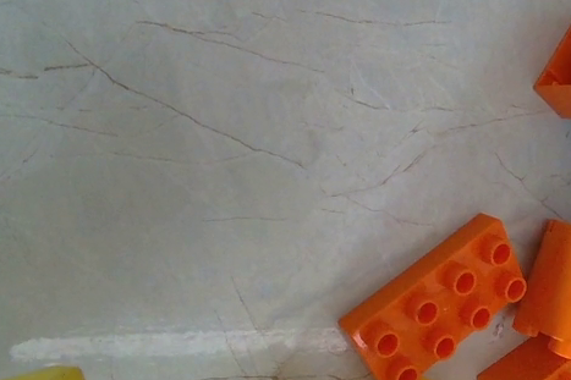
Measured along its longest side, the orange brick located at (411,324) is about 0.060 meters.
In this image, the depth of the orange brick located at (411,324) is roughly 0.155 meters.
